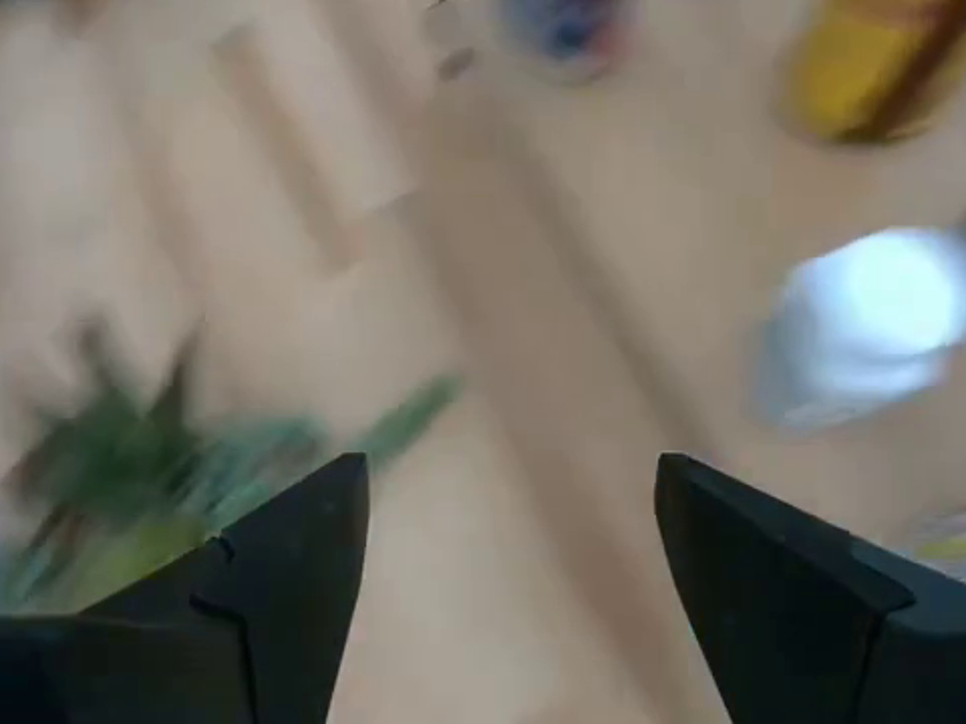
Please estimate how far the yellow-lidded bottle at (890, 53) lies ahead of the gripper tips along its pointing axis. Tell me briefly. Approximately 0.167m.
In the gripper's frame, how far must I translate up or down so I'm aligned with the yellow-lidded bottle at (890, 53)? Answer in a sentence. The gripper should go 0.080m up.
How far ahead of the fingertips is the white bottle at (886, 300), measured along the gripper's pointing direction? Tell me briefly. Approx. 0.088m.
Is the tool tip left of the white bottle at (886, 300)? Yes.
